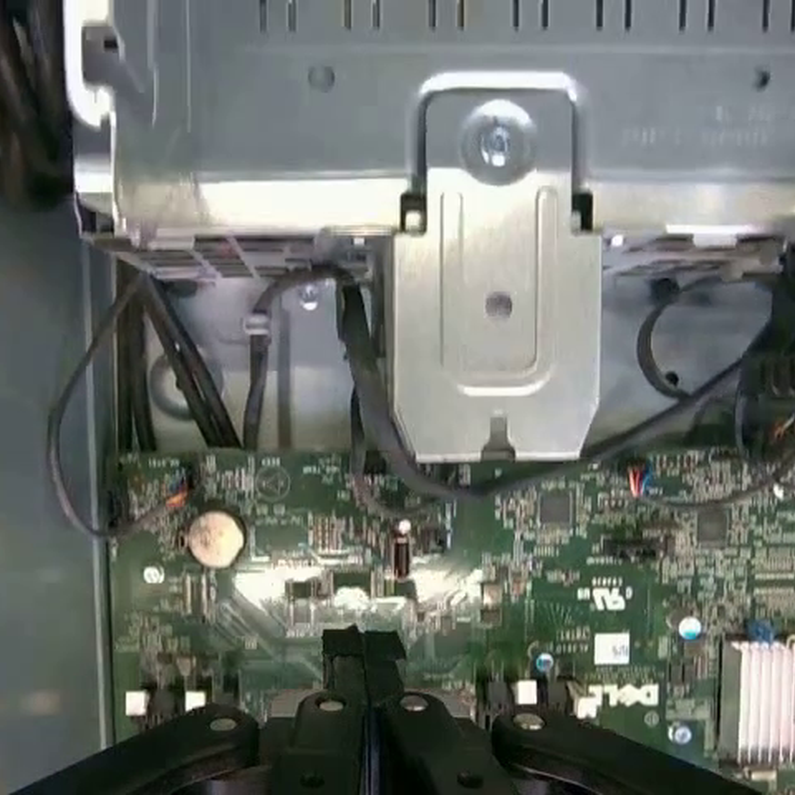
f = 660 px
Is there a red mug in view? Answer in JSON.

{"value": false}

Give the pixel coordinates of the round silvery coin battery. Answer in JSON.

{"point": [212, 532]}

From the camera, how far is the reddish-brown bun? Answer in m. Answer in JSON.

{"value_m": null}

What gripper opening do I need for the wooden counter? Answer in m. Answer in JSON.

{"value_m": null}

